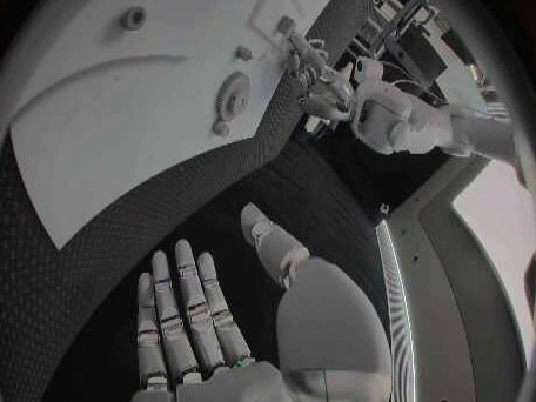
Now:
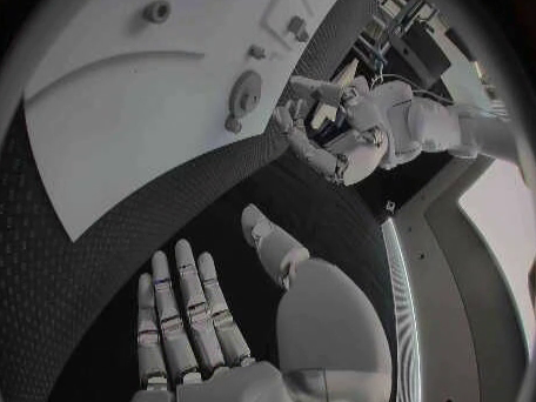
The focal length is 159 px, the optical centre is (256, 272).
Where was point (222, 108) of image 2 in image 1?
[209, 111]
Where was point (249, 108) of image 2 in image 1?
[238, 111]
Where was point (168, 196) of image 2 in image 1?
[159, 199]
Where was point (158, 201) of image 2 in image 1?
[148, 204]
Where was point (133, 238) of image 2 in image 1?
[124, 239]
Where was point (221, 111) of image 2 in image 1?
[208, 114]
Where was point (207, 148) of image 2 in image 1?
[197, 151]
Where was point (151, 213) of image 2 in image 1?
[141, 215]
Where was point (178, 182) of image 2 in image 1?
[168, 185]
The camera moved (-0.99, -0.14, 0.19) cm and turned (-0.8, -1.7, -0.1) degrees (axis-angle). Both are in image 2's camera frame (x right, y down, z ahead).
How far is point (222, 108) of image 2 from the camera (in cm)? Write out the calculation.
Match in image 1: (209, 111)
Lens distortion: too large to triangulate
Depth ≈ 16.1 cm
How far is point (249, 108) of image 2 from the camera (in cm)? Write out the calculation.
Match in image 1: (238, 111)
Lens distortion: small
Corrected for the turn = (238, 111) rotated by (0.8, 1.7, 0.1) degrees = (243, 107)
Parallax in x = 243 − 249 = -6 px, too small to triangulate
Depth ≈ 17.7 cm
